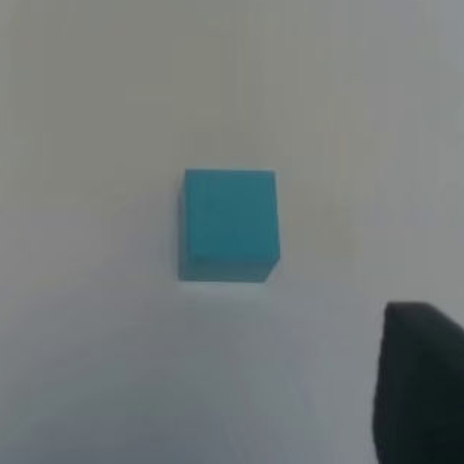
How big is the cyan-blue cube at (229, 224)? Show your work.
Physical size ≈ 4.7 cm
Endpoints: (229, 171), (229, 280)
Apparent size = 280 − 171 = 109 px
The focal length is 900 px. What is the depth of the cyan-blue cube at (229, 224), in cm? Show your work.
Depth = focal length × physical size ÷ apparent size = 900 × 4.7 ÷ 109 = 38.8 cm
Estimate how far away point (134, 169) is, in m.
0.422
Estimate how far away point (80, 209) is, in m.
0.411
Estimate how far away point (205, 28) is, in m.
0.461
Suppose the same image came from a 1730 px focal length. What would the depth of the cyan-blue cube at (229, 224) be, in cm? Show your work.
Depth = focal length × physical size ÷ apparent size = 1730 × 4.7 ÷ 109 = 74.6 cm
